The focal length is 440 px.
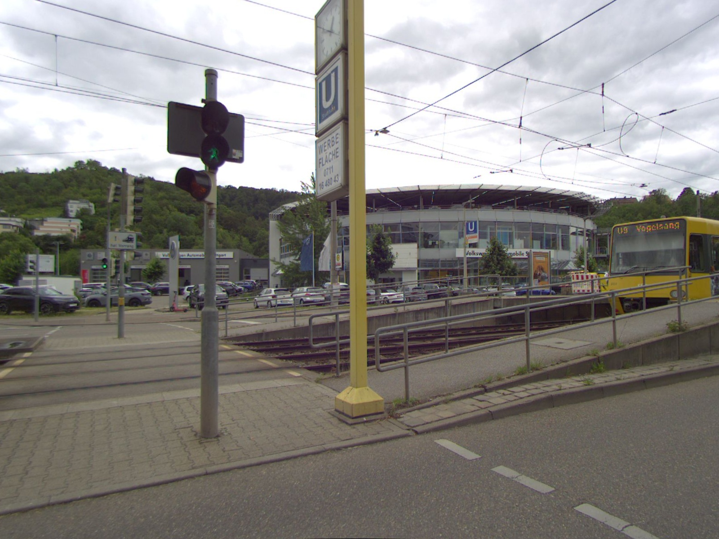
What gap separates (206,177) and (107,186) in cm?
1822

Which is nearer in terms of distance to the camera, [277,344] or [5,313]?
[277,344]

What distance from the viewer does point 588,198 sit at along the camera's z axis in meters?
62.8

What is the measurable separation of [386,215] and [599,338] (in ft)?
158

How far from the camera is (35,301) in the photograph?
2156 centimetres

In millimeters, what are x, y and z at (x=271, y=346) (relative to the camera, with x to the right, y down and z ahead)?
(-2093, 1744, 10478)

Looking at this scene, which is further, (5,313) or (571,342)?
(5,313)

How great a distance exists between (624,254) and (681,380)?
35.5 feet

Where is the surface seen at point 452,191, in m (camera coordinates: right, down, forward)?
(11.82, -9.64, 56.62)

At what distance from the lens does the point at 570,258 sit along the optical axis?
57.5 metres

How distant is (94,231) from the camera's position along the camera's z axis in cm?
1230

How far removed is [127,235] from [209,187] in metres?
10.2

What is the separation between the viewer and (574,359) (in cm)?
649

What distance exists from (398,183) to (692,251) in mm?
40813

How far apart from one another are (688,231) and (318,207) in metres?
42.5

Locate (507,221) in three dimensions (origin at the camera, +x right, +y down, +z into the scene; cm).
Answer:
(1943, -609, 5832)

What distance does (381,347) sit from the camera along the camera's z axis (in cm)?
1016

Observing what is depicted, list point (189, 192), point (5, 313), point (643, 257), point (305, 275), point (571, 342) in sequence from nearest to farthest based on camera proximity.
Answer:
point (189, 192)
point (571, 342)
point (643, 257)
point (5, 313)
point (305, 275)

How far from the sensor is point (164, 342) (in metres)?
11.1

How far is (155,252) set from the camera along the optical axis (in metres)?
74.7

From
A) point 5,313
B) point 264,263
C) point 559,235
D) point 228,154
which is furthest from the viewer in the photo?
point 264,263

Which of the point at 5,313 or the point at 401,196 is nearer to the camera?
the point at 5,313

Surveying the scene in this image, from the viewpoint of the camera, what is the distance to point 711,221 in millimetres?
14448
